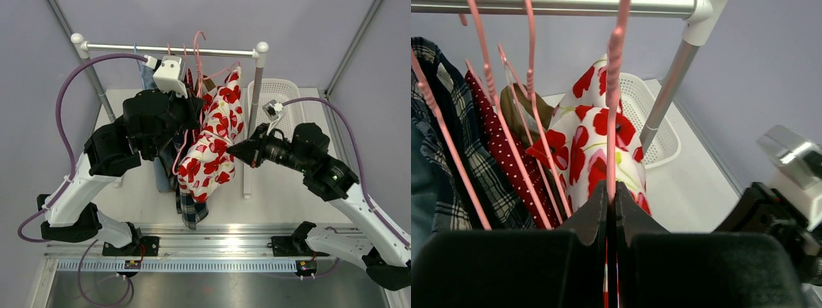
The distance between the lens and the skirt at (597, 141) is 0.246 m.
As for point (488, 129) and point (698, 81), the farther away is point (698, 81).
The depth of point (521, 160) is 0.318 m.
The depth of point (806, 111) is 0.626 m.
